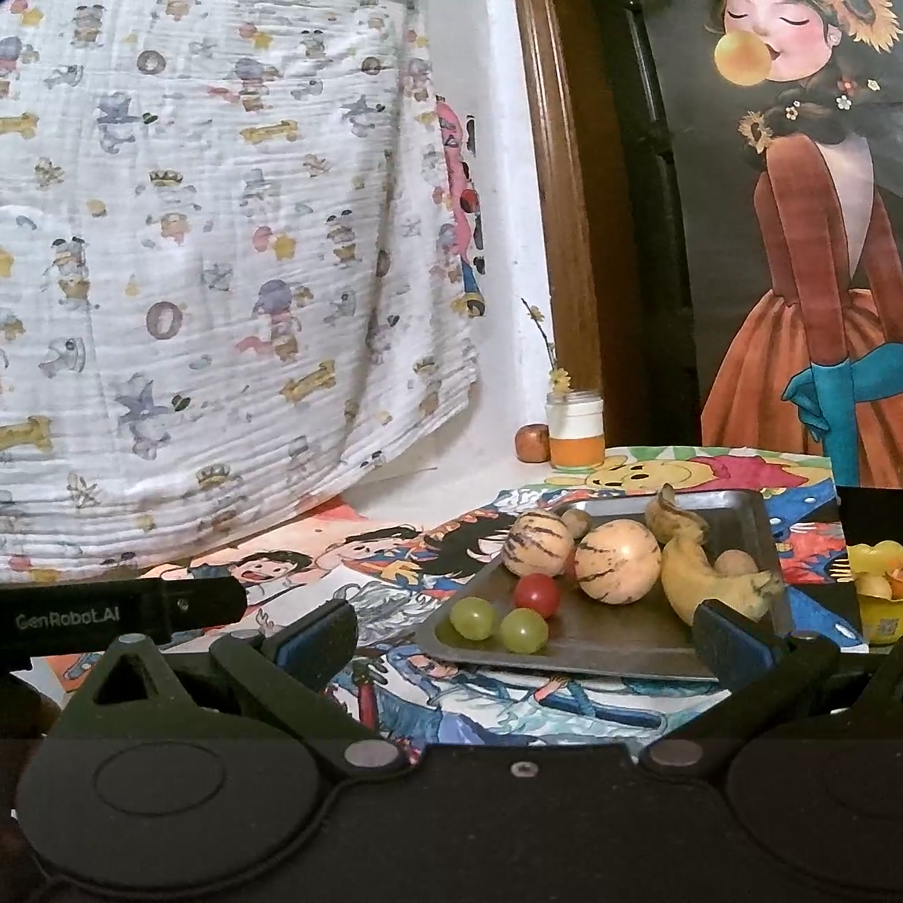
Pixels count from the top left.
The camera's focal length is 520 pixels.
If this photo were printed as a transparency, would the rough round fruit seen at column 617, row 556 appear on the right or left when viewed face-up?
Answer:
right
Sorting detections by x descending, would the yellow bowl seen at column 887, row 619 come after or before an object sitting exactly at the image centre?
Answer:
before
